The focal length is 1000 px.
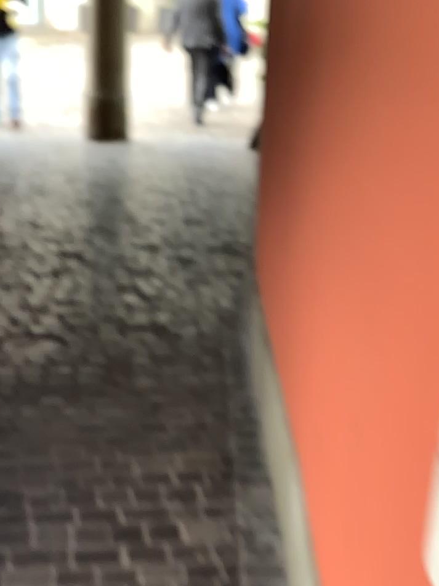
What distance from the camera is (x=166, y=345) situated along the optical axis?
3.86 m

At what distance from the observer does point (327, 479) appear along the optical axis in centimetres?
191

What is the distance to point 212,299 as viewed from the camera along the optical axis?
451 centimetres

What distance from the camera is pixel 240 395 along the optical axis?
344 cm

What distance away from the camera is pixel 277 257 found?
113 inches

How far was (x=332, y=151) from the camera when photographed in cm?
234

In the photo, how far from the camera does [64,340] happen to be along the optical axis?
3.84m

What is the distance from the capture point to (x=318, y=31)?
256cm

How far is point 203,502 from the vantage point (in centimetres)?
270
